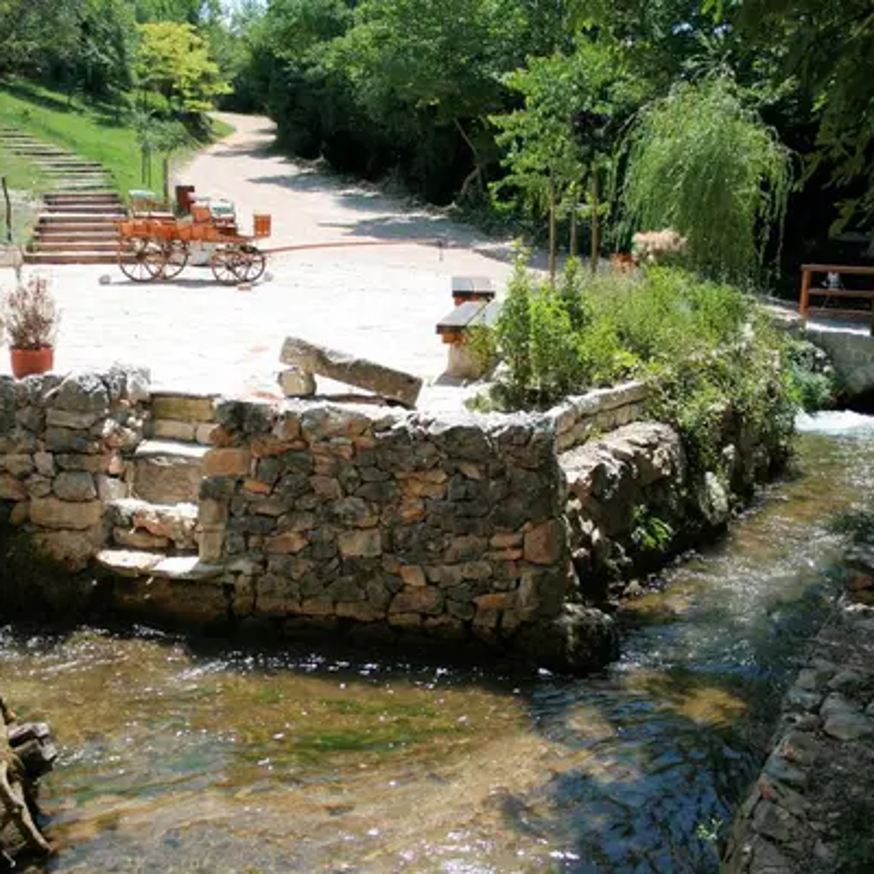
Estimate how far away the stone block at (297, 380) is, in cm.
917.2
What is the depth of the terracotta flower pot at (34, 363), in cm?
927.3
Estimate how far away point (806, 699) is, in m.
5.266
